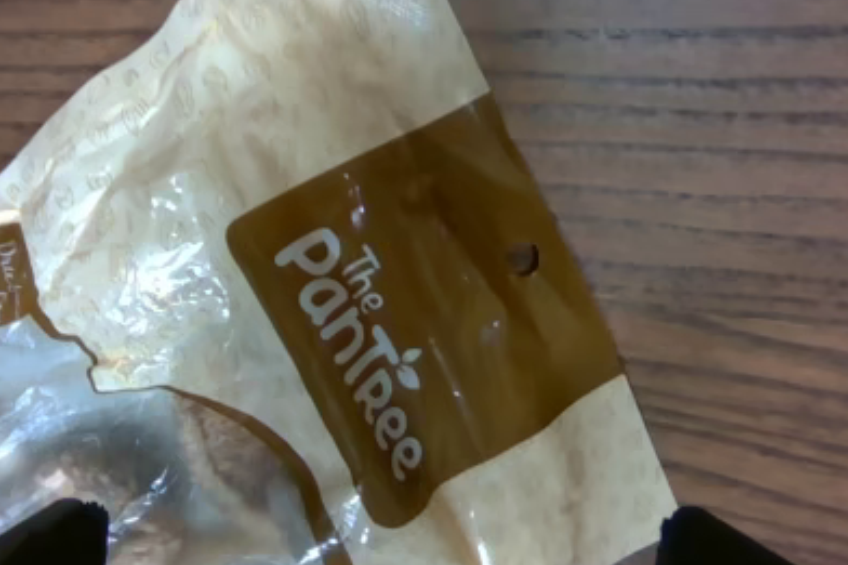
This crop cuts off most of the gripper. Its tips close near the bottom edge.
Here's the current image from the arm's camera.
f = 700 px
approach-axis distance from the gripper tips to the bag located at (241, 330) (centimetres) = 4.1
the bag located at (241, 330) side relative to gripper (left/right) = left
